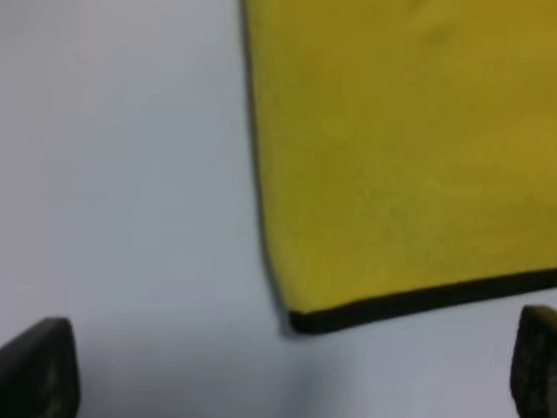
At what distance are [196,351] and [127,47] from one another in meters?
0.12

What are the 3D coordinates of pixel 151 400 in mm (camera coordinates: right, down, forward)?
(-52, 78, 234)

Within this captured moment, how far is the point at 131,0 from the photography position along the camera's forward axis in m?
0.20

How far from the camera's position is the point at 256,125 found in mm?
214

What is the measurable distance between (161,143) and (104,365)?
0.301 feet

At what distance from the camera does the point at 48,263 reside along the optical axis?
8.34 inches

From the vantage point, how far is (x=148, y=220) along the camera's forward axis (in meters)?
0.21

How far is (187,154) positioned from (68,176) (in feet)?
0.14

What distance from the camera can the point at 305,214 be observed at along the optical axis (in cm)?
21.2

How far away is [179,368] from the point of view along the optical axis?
23.2cm

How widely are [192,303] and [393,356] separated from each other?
89 millimetres

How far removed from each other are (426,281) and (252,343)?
0.07 metres

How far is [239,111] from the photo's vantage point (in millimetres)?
212

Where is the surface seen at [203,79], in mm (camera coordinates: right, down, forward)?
(-28, -47, 208)

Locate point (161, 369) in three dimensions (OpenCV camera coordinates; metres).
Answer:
(-0.047, 0.065, 0.231)

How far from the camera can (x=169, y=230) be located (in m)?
0.22

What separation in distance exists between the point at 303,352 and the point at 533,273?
0.330 feet

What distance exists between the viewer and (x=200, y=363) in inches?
9.19
